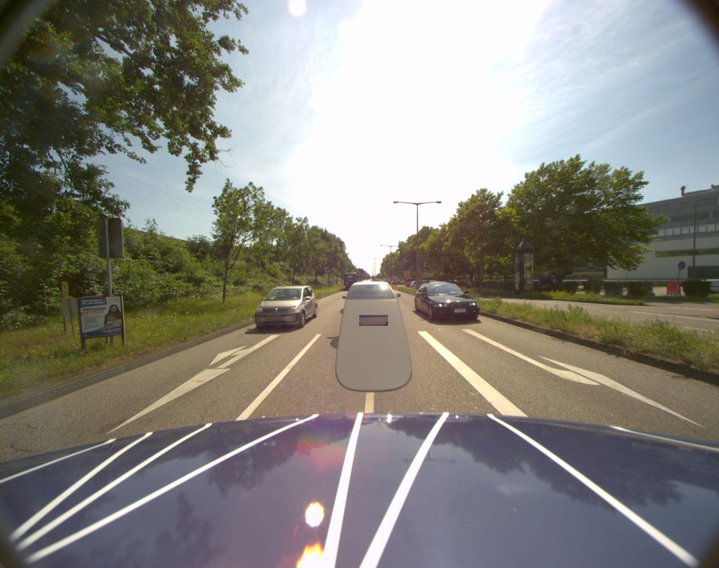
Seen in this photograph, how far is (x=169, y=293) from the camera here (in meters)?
14.5

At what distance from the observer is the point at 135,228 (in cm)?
1754

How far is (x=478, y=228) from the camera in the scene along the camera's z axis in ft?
96.6

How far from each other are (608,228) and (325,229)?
35.8 metres

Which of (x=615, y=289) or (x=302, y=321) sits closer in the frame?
(x=302, y=321)

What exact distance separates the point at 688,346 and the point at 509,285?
1532 inches

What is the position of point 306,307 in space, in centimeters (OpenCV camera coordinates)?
(-201, 77, 932)

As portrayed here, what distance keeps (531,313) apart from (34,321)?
16736 millimetres

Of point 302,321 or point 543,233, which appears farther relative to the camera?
point 543,233

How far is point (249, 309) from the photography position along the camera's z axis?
12.7 m

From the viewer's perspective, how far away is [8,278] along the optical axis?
9.33m

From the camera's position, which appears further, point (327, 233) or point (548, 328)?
point (327, 233)

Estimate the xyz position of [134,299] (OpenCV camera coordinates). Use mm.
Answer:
(-10585, 582, 11828)

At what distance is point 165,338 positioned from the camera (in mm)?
7186

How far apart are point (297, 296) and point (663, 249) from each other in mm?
94152

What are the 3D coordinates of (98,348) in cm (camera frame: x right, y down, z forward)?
(-629, 147, 605)

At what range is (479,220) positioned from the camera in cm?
2926

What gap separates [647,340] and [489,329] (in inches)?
132

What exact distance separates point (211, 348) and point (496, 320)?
9139mm

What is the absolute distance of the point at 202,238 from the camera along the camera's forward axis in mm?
25035

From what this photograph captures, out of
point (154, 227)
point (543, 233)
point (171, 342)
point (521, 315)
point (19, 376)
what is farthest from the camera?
point (543, 233)

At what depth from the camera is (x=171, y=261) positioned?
1761 cm

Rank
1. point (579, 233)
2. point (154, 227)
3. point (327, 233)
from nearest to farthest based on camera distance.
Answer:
point (154, 227) < point (579, 233) < point (327, 233)
